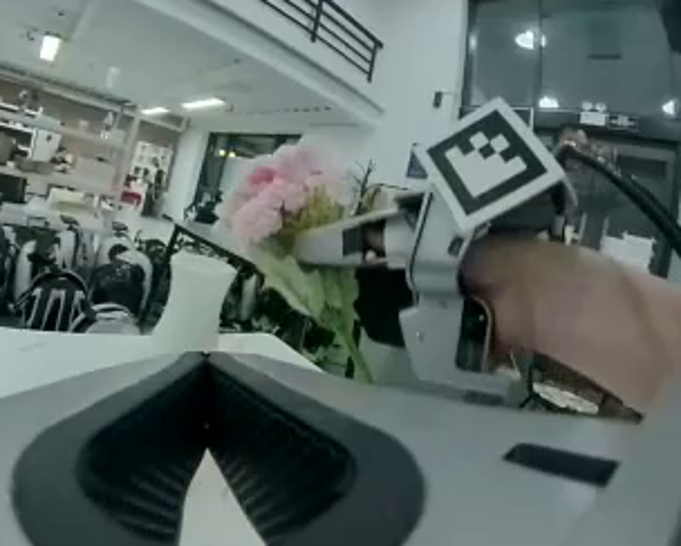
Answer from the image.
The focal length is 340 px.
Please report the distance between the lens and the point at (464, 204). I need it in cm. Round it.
Depth: 19 centimeters.
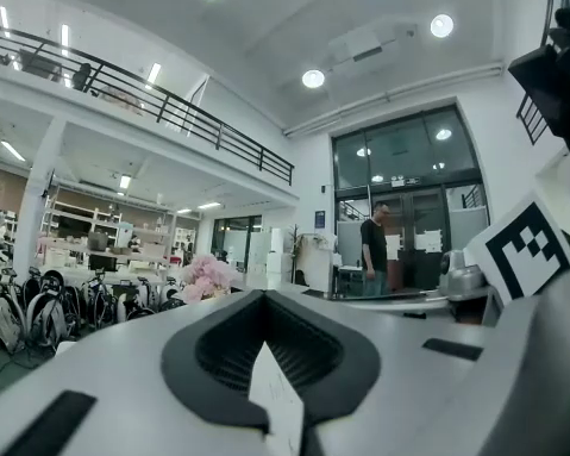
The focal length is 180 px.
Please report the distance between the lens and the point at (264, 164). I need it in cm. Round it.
Depth: 448 centimeters.
